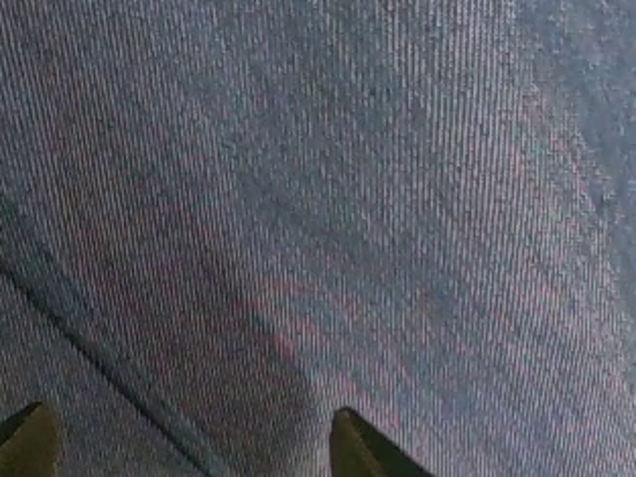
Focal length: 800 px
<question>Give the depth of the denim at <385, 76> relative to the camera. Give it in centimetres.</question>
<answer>13.7</answer>
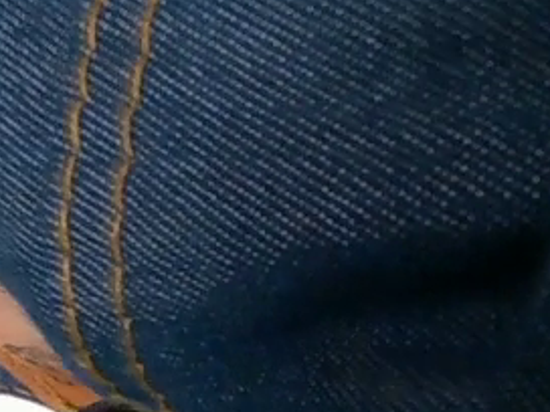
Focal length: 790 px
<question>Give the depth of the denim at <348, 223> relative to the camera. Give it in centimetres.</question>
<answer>7.2</answer>
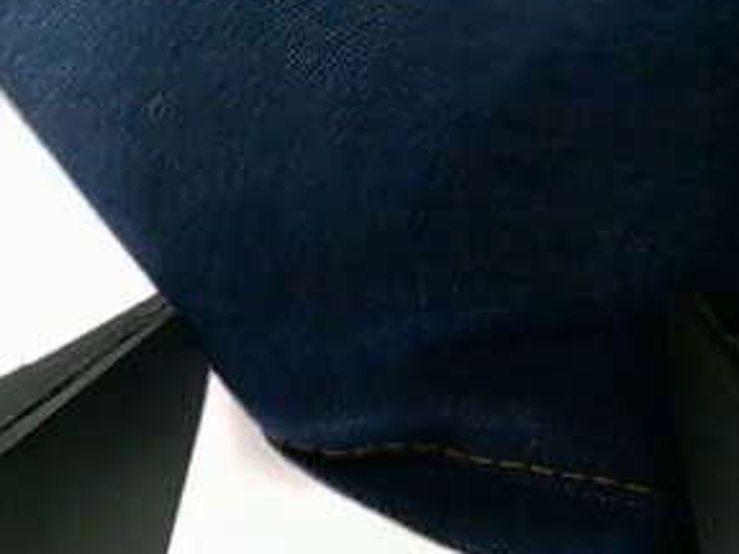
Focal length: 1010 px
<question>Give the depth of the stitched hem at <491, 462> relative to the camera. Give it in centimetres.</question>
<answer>14.7</answer>
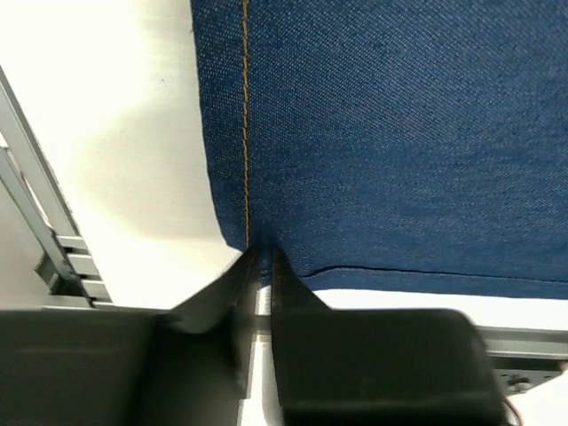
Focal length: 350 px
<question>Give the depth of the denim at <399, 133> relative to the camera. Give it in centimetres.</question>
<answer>12.2</answer>
